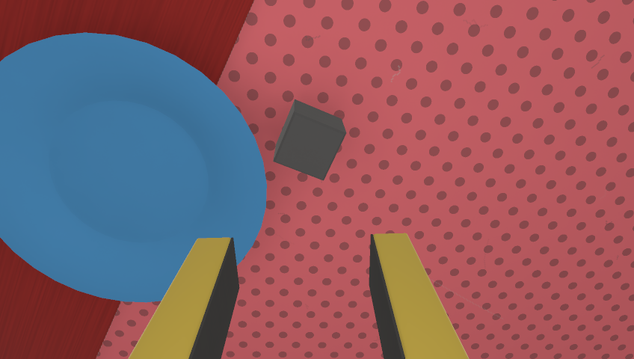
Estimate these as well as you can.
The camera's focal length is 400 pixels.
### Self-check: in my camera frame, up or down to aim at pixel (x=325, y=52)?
up

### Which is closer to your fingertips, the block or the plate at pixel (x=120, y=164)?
block

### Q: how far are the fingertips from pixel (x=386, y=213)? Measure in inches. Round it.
5

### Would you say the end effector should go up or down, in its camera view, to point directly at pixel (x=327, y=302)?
down

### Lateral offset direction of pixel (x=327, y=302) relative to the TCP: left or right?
right

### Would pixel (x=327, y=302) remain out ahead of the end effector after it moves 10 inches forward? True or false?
False.

